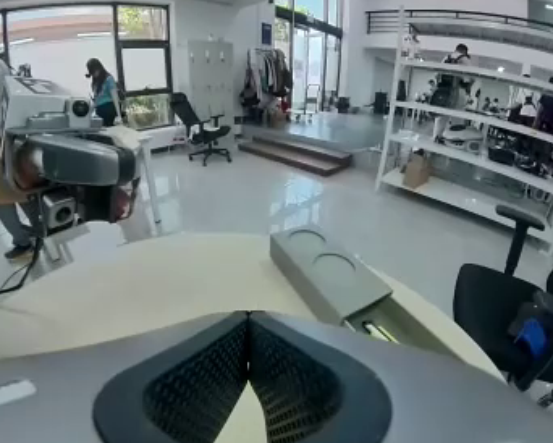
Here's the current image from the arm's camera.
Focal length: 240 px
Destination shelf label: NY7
Could you figure out which of the spot at (379, 330) and point (377, 212) is farther away? point (377, 212)
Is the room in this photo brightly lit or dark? The room is brightly lit, with daylight coming in through large windows.
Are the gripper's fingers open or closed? Closed, with the tips together
What's the camera depth reading for the box at (335, 275) (meters)? Leave out the unit. 0.43
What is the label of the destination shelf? The destination shelf label is NY7.
How far away does point (52, 20) sit from the point where this was shot (meters)? Leave out the unit. 1.87
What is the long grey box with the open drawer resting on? A pale, rounded tabletop
